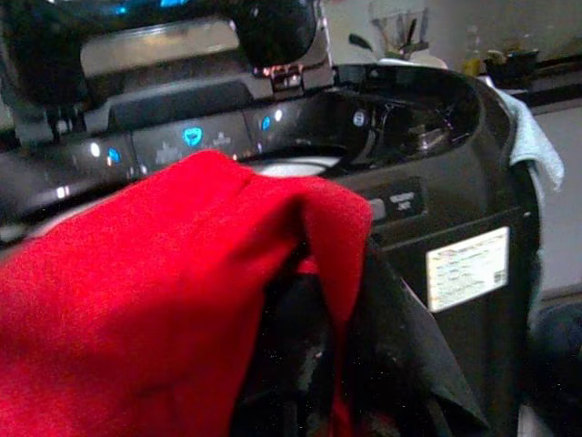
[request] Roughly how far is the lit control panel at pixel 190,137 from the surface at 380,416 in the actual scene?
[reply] Somewhere around 0.572 metres.
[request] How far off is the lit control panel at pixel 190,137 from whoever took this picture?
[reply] I'd estimate 0.583 metres.
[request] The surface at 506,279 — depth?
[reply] That's 0.293 metres.
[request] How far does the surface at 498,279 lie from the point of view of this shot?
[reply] That's 0.290 metres.
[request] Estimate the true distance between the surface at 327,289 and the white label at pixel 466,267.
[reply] About 0.247 metres, straight-line.
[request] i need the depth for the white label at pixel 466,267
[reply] Its depth is about 0.277 metres.
